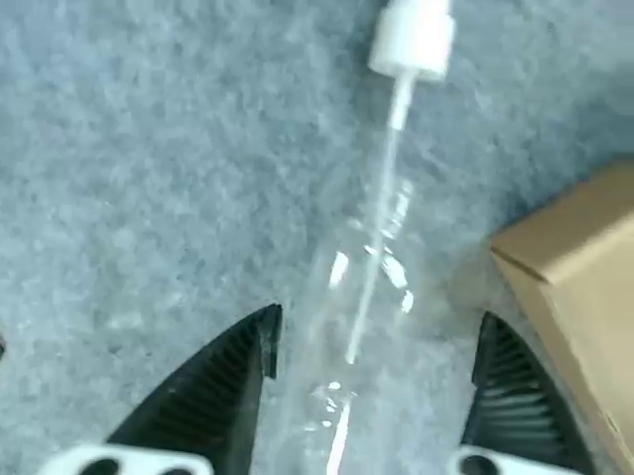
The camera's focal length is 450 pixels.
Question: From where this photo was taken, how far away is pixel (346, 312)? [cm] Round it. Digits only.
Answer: 17

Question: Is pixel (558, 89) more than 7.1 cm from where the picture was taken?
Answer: Yep.

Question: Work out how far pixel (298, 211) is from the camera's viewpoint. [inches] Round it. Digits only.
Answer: 6

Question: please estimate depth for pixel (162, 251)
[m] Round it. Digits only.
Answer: 0.17

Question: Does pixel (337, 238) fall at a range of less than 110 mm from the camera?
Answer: Nope.

